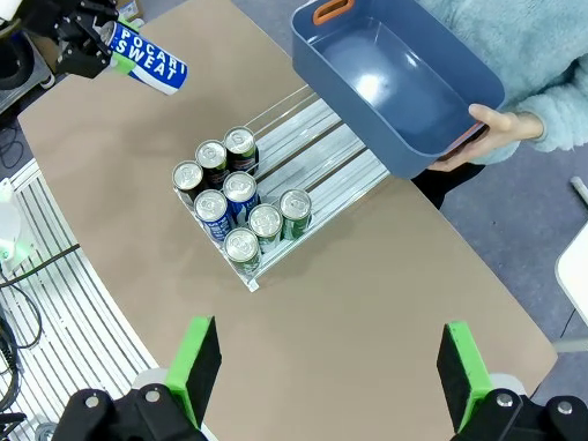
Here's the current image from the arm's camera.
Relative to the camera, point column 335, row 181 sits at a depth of 792 millimeters.
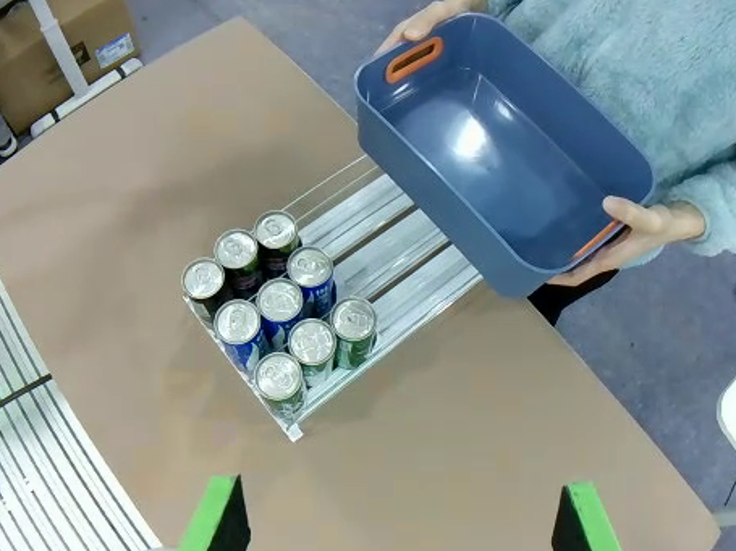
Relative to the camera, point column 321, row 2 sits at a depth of 2178 millimeters.
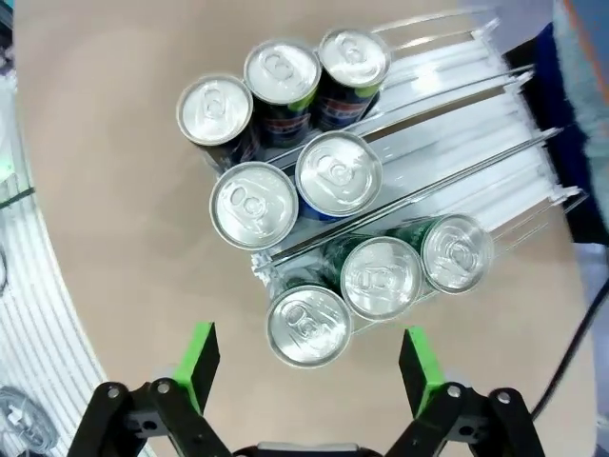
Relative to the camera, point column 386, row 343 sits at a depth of 341 millimeters.
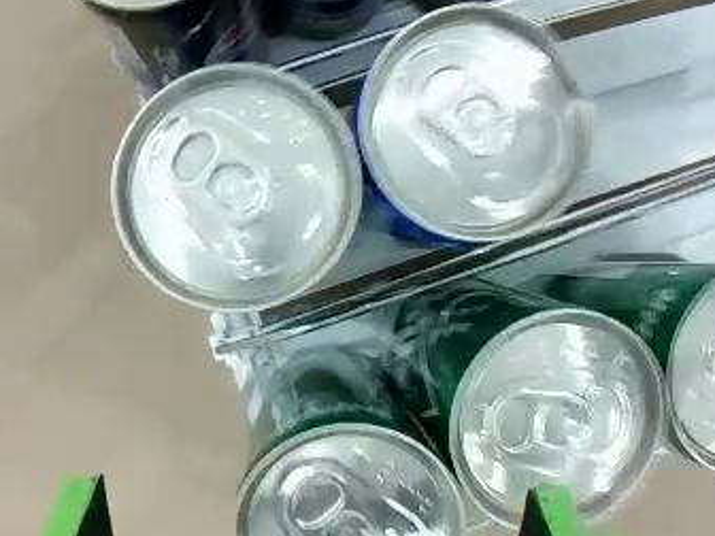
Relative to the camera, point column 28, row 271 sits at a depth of 289 millimeters.
